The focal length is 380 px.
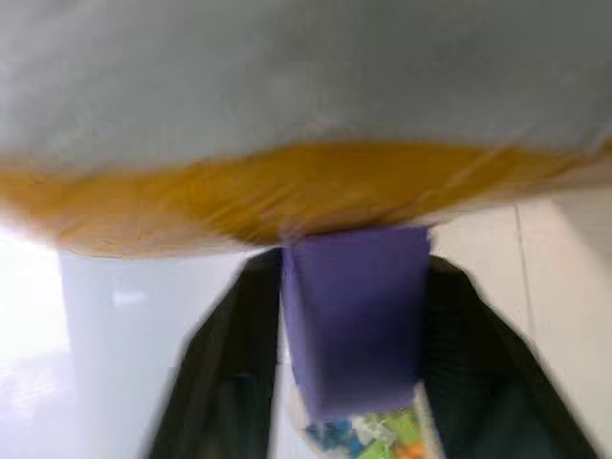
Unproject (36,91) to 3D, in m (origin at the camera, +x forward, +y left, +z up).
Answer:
(0.054, 0.039, 0.020)

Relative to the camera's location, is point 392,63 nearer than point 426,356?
Yes

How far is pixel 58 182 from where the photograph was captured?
66 millimetres

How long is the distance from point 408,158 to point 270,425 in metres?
0.06

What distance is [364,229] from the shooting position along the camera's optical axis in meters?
0.07

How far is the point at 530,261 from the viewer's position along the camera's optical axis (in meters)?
0.25

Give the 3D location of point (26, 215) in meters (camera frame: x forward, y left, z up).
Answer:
(0.073, 0.055, 0.003)

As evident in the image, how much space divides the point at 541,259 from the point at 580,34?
0.727 ft

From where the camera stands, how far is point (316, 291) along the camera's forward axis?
7.4 centimetres

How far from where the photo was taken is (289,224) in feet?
0.23

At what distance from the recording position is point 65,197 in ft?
0.23

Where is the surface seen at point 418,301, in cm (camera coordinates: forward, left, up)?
(7.6, -2.3, -1.4)

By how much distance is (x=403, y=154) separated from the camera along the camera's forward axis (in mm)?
63

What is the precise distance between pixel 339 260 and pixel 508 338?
3.4 cm

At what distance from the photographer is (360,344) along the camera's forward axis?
0.08m

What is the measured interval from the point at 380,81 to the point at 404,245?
31mm

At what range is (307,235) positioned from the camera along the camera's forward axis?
0.07 metres

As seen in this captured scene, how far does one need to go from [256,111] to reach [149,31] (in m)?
0.02

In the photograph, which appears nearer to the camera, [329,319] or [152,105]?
[152,105]

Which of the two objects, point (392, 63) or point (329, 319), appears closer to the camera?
point (392, 63)
